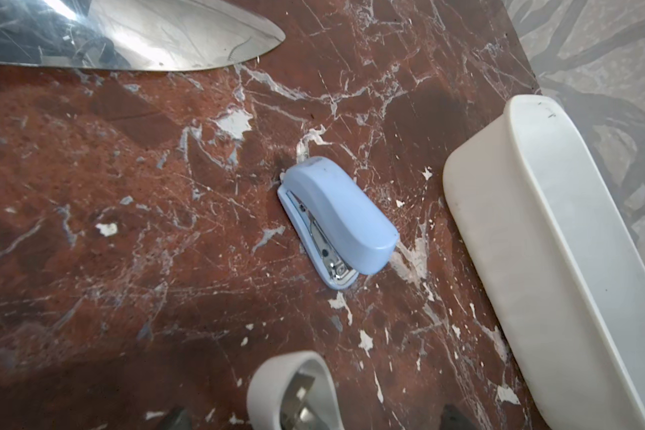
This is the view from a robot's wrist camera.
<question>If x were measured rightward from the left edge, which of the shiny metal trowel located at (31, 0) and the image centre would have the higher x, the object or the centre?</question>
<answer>the centre</answer>
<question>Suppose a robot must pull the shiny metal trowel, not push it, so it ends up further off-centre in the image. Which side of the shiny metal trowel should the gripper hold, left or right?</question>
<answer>left</answer>
